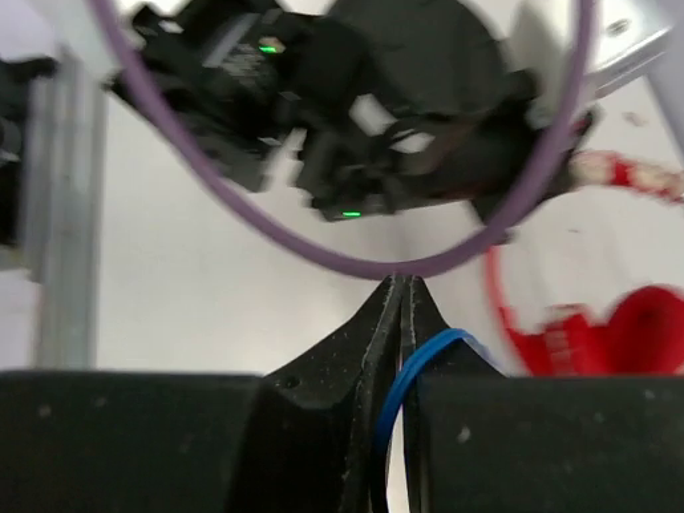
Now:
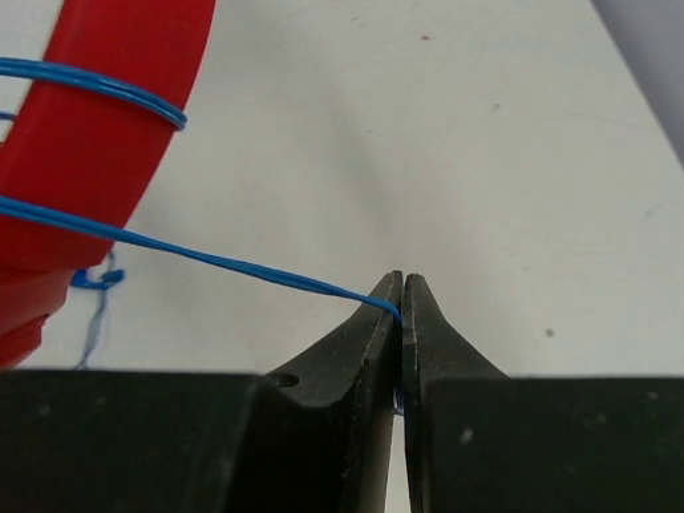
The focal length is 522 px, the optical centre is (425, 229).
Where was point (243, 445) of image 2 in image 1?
on the gripper
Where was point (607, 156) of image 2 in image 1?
out of view
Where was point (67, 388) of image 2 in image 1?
on the gripper
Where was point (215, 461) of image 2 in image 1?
on the gripper
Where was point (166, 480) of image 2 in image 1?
on the gripper
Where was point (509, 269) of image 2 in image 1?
hidden
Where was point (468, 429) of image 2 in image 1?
on the gripper
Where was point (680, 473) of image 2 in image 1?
on the gripper
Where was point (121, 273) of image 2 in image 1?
hidden
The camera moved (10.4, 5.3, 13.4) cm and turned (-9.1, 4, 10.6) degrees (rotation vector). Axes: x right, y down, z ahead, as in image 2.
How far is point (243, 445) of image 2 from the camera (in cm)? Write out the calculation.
Same point in image 1: it moves with the camera, so can't triangulate
Depth ~ 3.1 cm
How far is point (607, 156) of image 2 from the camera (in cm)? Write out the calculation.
Same point in image 1: out of view, so can't triangulate
Depth ~ 48.8 cm
